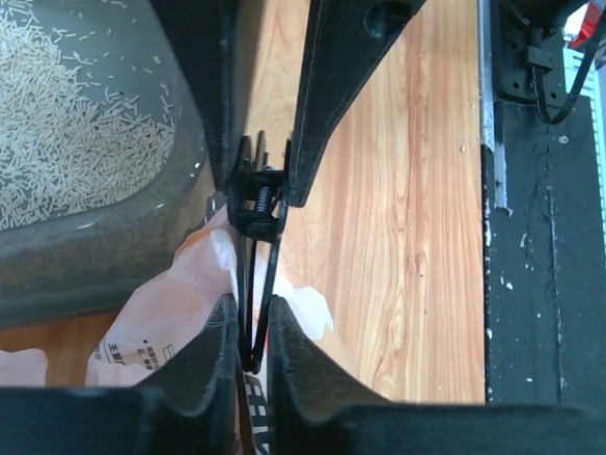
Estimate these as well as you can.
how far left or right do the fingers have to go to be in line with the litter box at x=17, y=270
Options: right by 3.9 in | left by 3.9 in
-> left by 3.9 in
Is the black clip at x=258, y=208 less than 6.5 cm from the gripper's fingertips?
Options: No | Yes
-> Yes
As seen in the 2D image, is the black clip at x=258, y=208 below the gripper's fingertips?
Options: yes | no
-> no
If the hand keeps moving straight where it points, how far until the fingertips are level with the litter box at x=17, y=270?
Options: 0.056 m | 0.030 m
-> 0.030 m
